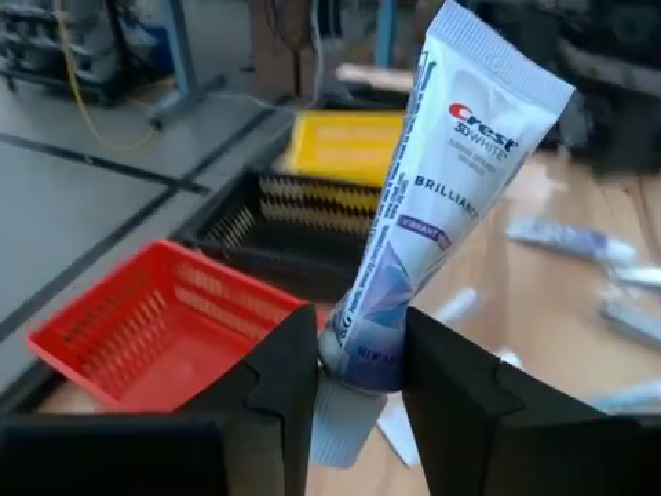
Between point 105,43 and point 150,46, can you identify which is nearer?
point 105,43

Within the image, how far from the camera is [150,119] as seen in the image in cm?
246.6

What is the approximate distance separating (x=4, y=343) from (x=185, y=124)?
1540 mm

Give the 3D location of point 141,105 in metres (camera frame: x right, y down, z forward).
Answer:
(-1.151, -0.865, 2.671)

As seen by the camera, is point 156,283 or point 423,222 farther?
point 156,283

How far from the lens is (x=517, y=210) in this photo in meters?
0.454

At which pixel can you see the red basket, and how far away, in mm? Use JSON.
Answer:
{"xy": [171, 324], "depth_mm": 326}

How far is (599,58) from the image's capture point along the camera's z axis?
0.263 metres

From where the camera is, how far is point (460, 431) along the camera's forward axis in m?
0.069

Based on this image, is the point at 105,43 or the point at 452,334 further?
the point at 105,43

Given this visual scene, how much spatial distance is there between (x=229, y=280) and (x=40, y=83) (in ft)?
10.318

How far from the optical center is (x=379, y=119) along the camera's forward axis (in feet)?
1.620

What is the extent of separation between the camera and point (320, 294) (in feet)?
1.163

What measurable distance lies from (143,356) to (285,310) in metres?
0.110

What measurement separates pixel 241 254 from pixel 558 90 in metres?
0.263

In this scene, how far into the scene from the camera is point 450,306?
35.5cm

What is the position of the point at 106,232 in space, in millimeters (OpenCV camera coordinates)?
(-901, -64, 1761)

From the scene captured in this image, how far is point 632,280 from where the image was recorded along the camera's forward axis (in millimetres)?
378
